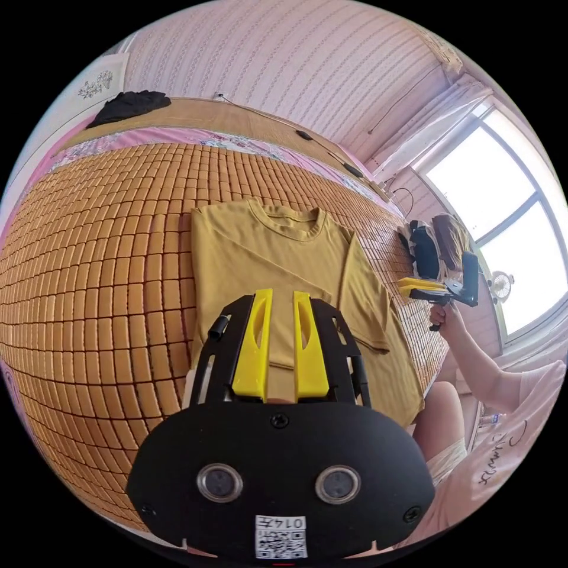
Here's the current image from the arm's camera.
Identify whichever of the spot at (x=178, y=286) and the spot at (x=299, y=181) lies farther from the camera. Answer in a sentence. Between the spot at (x=299, y=181) and the spot at (x=178, y=286), the one that lies farther from the camera is the spot at (x=299, y=181).
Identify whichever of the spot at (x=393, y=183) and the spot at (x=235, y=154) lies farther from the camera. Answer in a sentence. Between the spot at (x=235, y=154) and the spot at (x=393, y=183), the one that lies farther from the camera is the spot at (x=393, y=183).
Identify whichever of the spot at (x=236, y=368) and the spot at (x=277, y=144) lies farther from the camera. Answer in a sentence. Between the spot at (x=277, y=144) and the spot at (x=236, y=368), the one that lies farther from the camera is the spot at (x=277, y=144).
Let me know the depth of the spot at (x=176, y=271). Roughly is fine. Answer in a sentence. In camera coordinates, the spot at (x=176, y=271) has a depth of 19 cm.
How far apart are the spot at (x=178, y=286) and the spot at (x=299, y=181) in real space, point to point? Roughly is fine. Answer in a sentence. The estimated distance from the spot at (x=299, y=181) to the spot at (x=178, y=286) is 45 cm.
